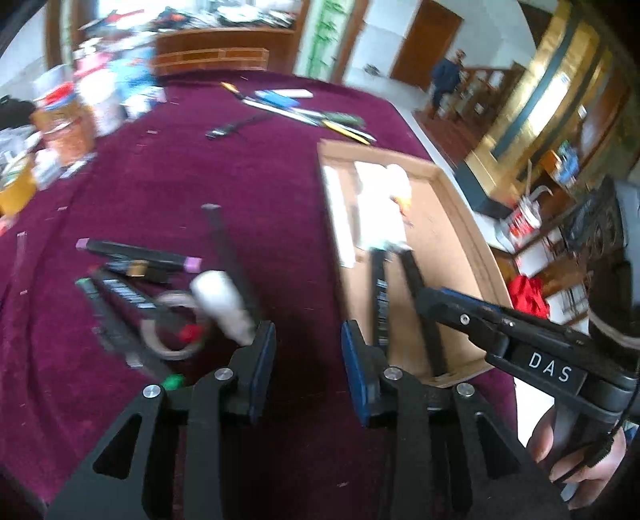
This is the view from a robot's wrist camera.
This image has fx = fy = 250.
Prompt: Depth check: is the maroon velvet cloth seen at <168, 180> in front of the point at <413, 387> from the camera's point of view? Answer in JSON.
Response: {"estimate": false}

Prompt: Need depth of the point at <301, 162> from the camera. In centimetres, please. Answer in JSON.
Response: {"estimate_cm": 32.5}

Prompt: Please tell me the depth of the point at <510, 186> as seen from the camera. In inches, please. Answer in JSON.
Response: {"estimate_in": 57.6}

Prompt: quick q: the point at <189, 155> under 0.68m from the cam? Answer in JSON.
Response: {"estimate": true}

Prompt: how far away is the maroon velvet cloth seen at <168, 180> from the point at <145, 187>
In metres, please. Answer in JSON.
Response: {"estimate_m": 0.032}

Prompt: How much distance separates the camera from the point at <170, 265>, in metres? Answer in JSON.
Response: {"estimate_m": 0.194}

